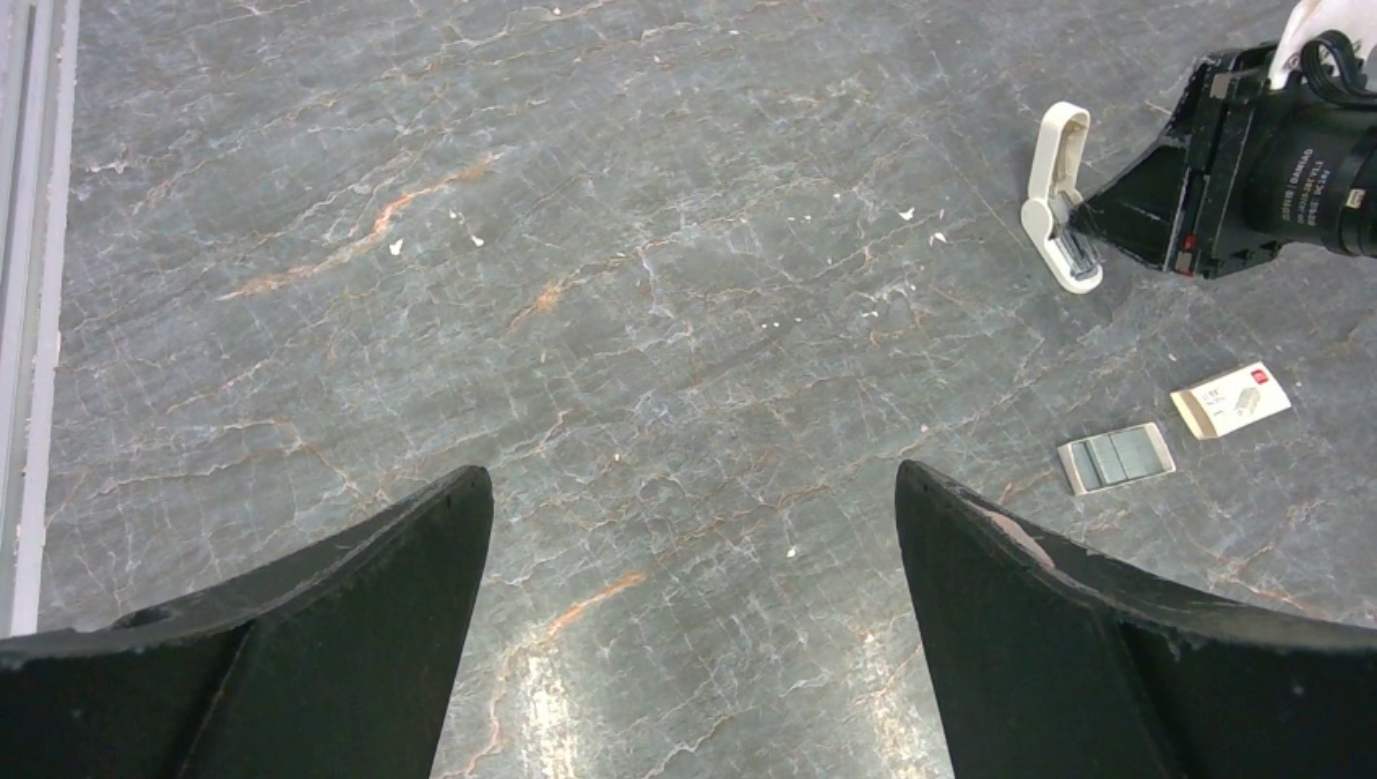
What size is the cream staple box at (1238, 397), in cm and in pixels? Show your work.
Physical size ≈ 5.8 cm
Endpoints: (1184, 420), (1277, 381)
Size in the image = √((1277 − 1184)² + (420 − 381)²) = 101 px
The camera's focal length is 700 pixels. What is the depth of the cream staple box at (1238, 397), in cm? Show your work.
Distance = focal length × physical size ÷ size in the image = 700 × 5.8 ÷ 101 = 40.2 cm
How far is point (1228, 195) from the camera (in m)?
0.305
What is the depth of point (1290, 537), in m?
0.394
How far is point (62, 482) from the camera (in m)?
0.358
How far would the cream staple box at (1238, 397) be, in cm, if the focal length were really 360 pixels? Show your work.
Distance = focal length × physical size ÷ size in the image = 360 × 5.8 ÷ 101 = 20.7 cm
